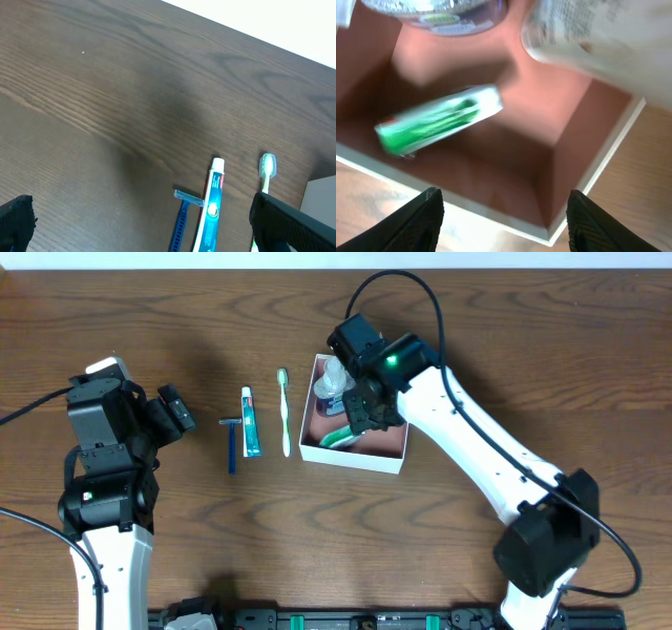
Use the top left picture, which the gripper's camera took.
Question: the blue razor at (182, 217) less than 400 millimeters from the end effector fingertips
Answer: Yes.

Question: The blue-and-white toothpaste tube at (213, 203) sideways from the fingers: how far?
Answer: Right 106 millimeters.

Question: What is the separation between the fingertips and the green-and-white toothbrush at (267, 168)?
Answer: 319 millimeters.

